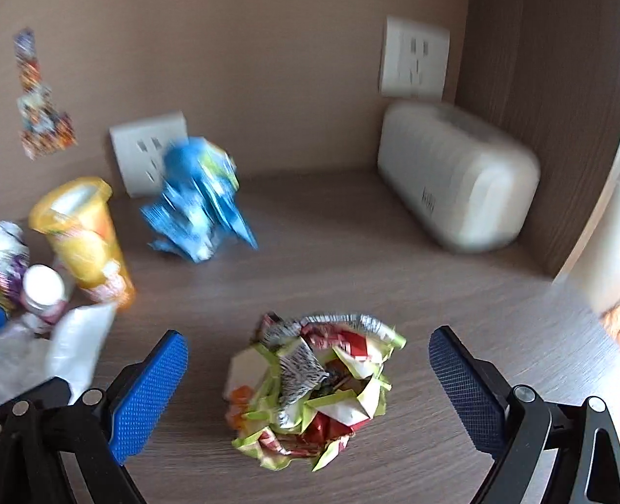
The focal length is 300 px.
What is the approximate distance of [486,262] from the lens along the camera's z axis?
0.236 meters

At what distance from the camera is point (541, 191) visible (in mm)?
220

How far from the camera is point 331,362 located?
114mm

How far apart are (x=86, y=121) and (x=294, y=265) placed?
0.918 ft

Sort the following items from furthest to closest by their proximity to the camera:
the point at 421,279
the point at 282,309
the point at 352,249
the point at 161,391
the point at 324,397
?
the point at 352,249, the point at 421,279, the point at 282,309, the point at 324,397, the point at 161,391

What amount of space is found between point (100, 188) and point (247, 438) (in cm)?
15.8

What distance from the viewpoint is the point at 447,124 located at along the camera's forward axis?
0.236 metres

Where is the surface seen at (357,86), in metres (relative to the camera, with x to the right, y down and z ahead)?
(0.052, -0.180, 0.290)

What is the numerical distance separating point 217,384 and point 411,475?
0.384 ft

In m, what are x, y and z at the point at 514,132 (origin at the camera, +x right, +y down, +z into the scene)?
(0.210, -0.122, 0.238)

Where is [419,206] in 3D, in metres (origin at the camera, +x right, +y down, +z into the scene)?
(0.102, -0.042, 0.264)

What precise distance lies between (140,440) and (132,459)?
0.272 ft

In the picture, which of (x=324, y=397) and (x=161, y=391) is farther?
(x=324, y=397)

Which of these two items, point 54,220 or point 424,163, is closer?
point 54,220

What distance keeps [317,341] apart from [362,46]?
294 mm

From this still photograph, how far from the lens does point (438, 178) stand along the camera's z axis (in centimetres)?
23.0

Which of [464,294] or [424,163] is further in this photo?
[424,163]

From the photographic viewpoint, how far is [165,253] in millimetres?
234

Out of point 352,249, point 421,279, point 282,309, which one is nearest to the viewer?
point 282,309

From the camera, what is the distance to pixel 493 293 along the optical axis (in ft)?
0.687

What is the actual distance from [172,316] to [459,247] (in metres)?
0.235

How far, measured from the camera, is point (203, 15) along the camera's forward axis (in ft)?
0.676

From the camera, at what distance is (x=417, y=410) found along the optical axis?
0.143 metres
